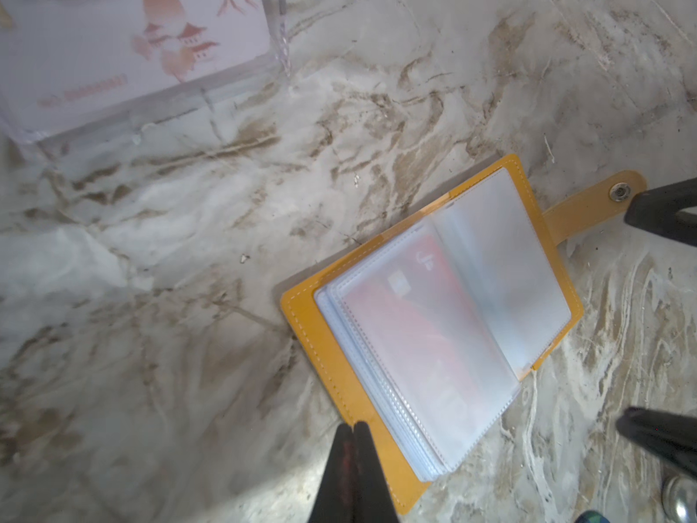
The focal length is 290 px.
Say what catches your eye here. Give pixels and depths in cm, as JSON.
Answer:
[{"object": "red card", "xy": [425, 280], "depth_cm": 13.7}]

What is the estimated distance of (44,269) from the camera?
0.10 m

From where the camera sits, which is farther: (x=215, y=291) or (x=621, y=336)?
(x=621, y=336)

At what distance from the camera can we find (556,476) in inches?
6.42

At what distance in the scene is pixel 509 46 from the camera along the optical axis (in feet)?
0.65

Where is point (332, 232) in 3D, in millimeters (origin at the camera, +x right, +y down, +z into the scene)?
(-7, -12, 139)

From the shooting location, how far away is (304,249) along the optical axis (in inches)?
5.25

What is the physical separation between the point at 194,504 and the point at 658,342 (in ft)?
1.00

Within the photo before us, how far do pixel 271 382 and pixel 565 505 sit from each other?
18.3 centimetres

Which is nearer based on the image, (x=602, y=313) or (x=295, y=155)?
(x=295, y=155)

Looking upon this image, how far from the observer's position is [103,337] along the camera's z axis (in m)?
0.10

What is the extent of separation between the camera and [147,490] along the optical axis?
10.2 cm

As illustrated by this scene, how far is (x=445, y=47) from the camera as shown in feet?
0.59

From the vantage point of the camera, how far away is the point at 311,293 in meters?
0.12

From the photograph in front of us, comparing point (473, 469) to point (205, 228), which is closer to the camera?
point (205, 228)

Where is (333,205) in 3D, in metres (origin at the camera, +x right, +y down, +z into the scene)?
(-0.007, -0.024, 0.141)

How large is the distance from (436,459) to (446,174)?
13.4 cm

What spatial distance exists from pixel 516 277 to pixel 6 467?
22.0 centimetres
